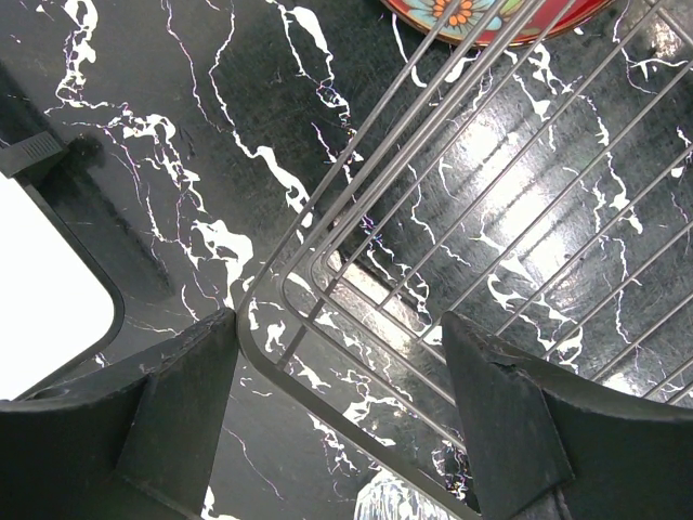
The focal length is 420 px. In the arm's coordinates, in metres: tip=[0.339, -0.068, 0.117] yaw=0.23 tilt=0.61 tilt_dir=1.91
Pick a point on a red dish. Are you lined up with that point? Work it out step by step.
Red dish: at (462, 21)
Going straight down, the gripper lands at: (357, 250)
Gap right in the picture ≈ 0.049 m
Gap up in the picture ≈ 0.118 m
Picture right, in the arm's axes = (cos(yaw), sin(yaw)) = (cos(0.23), sin(0.23)) = (0.974, 0.228)
Picture up, in the arm's axes = (-sin(yaw), cos(yaw)) = (-0.228, 0.974)
Move = gap right · picture right + gap up · picture up = 0.049 · (0.974, 0.228) + 0.118 · (-0.228, 0.974) = (0.021, 0.126) m
New position = tip + move = (0.339, -0.068) + (0.021, 0.126) = (0.360, 0.058) m
Distance to move = √(0.021² + 0.126²) = 0.128 m
Lined up (within 0.02 m)? 0.128 ≥ 0.02, so no
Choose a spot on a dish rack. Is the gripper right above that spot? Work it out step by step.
Dish rack: at (318, 265)
Going straight down, the gripper lands at: (357, 250)
Gap right in the picture ≈ -0.023 m
Gap up in the picture ≈ -0.010 m
Picture right, in the arm's axes = (cos(yaw), sin(yaw)) = (cos(0.23), sin(0.23)) = (0.974, 0.228)
Picture up, in the arm's axes = (-sin(yaw), cos(yaw)) = (-0.228, 0.974)
Move = gap right · picture right + gap up · picture up = -0.023 · (0.974, 0.228) + (-0.010) · (-0.228, 0.974) = (-0.020, -0.015) m
New position = tip + move = (0.339, -0.068) + (-0.020, -0.015) = (0.319, -0.083) m
Distance to move = √((-0.020)² + (-0.015)²) = 0.025 m
Lined up (within 0.02 m)? 0.025 ≥ 0.02, so no
